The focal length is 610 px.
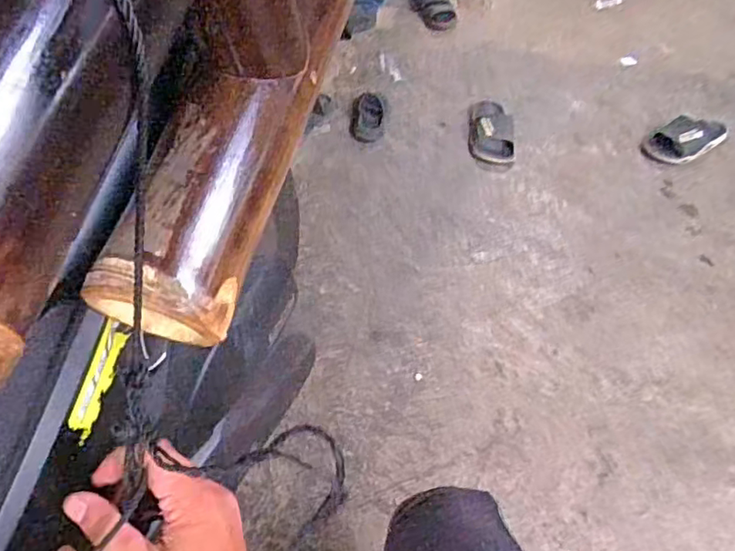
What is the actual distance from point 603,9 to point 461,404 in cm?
169.5

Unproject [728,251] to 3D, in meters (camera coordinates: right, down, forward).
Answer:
(0.782, -0.052, 1.313)

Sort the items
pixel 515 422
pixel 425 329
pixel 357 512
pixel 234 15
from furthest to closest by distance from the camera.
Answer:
pixel 425 329 → pixel 515 422 → pixel 357 512 → pixel 234 15

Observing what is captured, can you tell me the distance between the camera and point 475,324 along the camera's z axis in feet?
3.789

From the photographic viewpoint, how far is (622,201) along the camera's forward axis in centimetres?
138.2

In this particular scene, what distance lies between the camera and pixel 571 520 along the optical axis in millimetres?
888

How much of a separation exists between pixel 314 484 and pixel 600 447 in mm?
460

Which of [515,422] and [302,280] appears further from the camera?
[302,280]

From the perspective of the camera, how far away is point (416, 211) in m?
1.367

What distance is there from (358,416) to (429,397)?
0.428ft

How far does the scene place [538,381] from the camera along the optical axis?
1.064 m

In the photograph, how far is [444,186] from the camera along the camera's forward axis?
1434 mm

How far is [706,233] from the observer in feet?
4.598

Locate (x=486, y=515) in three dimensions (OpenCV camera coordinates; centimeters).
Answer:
(12.3, 24.8, 62.8)

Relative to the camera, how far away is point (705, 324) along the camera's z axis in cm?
110.5

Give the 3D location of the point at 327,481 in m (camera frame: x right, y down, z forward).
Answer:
(-0.060, 0.308, 0.909)

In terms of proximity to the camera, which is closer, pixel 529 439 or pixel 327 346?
pixel 529 439

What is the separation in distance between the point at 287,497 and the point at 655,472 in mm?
578

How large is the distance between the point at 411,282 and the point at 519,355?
0.841ft

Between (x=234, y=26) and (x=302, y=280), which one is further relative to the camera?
(x=302, y=280)

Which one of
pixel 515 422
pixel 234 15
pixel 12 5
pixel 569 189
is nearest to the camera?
pixel 12 5

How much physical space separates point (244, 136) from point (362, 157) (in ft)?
3.796

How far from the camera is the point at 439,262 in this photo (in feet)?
4.125
